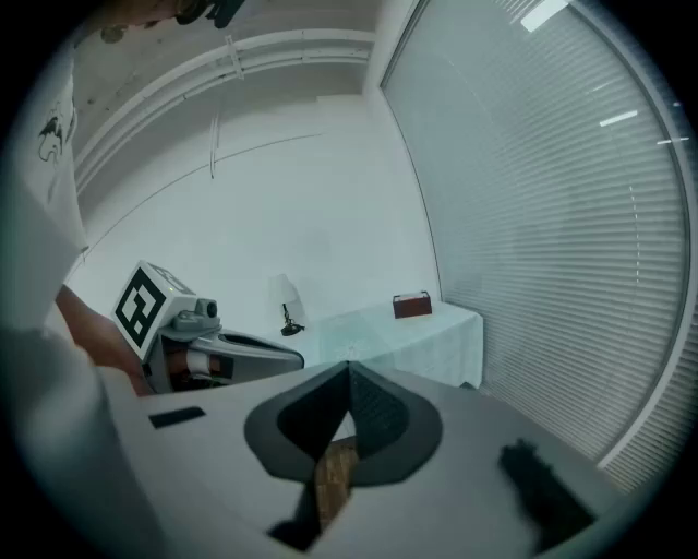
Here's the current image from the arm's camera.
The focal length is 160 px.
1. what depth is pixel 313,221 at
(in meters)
1.087 meters
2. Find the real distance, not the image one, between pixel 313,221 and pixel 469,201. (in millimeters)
928 millimeters
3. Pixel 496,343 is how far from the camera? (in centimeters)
60.4 centimeters
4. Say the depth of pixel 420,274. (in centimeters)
112.9 centimeters
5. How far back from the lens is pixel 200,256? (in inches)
37.4 inches
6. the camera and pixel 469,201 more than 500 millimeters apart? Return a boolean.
True
